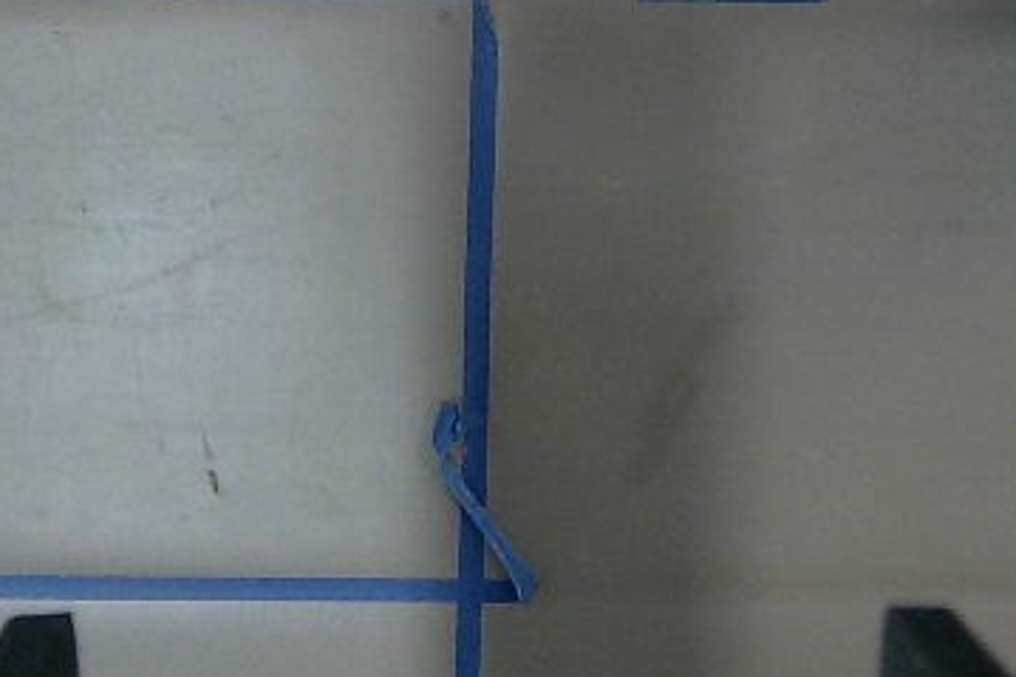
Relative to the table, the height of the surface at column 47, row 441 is 0.000 m.
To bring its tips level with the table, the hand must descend 0.337 m.
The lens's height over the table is 0.486 m.
